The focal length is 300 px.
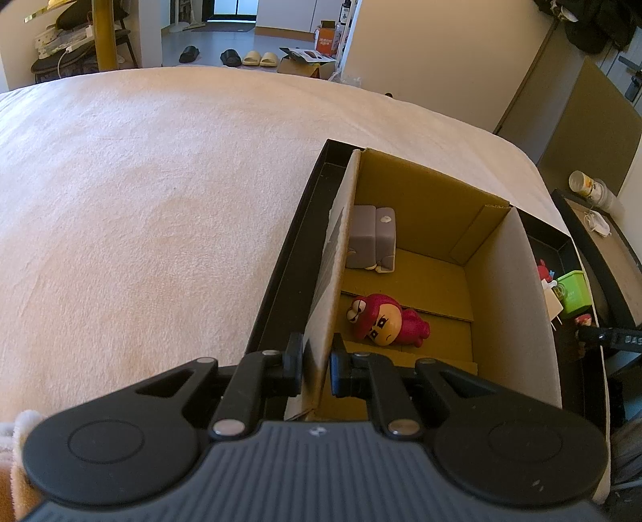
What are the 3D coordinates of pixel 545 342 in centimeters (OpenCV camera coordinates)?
(14.9, 4.7, 14.9)

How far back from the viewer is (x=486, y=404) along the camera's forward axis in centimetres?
6.1

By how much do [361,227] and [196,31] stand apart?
3.030m

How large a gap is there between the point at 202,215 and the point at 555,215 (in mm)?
573

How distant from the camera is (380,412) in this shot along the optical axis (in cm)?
6.4

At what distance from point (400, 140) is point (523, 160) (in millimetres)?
324

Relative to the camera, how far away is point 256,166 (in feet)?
1.112

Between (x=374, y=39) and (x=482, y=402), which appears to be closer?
(x=482, y=402)

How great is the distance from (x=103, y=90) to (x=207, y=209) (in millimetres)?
480

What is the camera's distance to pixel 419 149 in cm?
43.5

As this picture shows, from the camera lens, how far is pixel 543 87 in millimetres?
912

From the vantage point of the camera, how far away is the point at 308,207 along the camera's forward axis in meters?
0.309

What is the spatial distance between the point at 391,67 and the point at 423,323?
147.4 centimetres

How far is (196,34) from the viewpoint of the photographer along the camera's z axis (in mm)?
1901

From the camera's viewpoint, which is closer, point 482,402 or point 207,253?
point 482,402

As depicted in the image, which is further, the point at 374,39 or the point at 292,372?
the point at 374,39

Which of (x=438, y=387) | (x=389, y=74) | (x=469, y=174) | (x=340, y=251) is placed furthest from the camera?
(x=389, y=74)

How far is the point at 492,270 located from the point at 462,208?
0.207 feet

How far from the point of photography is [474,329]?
0.249 metres

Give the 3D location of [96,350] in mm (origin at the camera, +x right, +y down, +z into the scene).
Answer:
(-177, 64, 185)

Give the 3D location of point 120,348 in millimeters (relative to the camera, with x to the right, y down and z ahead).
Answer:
(-154, 62, 192)

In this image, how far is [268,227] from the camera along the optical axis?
0.940ft

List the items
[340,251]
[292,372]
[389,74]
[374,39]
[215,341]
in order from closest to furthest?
[292,372]
[340,251]
[215,341]
[374,39]
[389,74]
